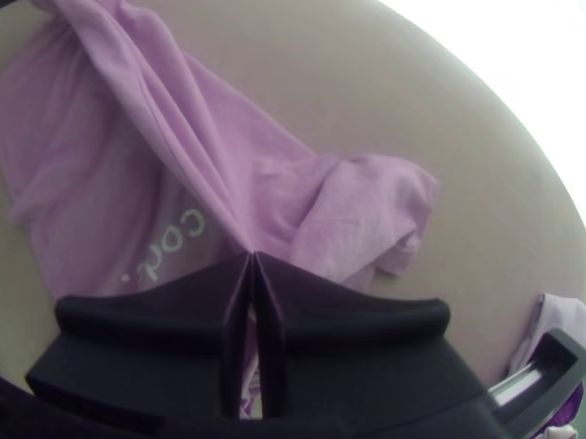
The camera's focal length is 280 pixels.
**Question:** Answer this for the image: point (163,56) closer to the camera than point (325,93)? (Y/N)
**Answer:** Y

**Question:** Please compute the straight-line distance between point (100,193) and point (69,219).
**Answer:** About 4.4 cm

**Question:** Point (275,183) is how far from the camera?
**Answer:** About 19.2 cm

